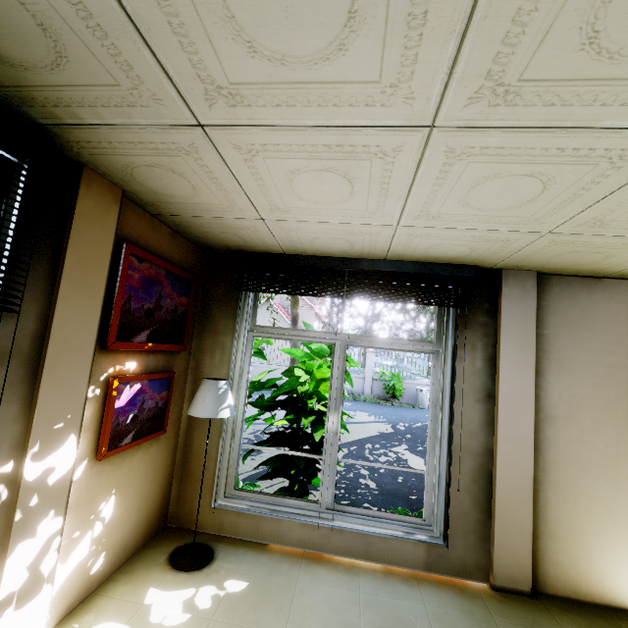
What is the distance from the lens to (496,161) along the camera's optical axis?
1.45m

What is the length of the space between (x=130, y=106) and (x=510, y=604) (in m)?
4.16

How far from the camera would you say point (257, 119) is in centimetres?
134

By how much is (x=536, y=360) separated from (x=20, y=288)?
12.5 feet

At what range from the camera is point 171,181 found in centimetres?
194

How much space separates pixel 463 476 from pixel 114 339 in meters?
3.11

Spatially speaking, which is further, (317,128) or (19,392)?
(19,392)

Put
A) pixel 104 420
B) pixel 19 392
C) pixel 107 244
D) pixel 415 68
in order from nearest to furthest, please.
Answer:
1. pixel 415 68
2. pixel 19 392
3. pixel 107 244
4. pixel 104 420

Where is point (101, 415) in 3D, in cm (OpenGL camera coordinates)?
(-147, -70, -217)

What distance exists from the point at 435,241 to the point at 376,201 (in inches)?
31.8

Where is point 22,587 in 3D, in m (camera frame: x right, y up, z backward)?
(-1.56, -1.46, -1.68)

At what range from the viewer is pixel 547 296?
2965 mm

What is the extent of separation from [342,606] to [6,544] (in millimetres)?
2171

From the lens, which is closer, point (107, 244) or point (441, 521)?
point (107, 244)

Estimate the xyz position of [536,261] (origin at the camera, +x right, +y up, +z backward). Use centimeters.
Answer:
(191, 45, -270)

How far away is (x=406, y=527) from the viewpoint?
9.37 ft

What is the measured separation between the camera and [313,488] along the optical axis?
5105 mm

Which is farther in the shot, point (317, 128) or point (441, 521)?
point (441, 521)

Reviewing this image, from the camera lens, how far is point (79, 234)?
185cm

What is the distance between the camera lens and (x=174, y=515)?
3121mm

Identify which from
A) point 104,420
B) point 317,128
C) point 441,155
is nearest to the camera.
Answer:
point 317,128

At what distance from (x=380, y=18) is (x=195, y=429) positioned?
3371 mm

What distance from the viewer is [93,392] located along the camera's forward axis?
2.09 meters
